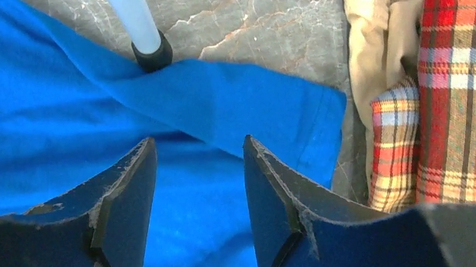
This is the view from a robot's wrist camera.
Facing the same way as the lens, would the plaid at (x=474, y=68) be off to your left or right?
A) right
B) left
A) right
Pulling the blue cloth at (x=16, y=107) toward the side edge of the photo it's closest to: right or left?
A) right
B) left
B) left
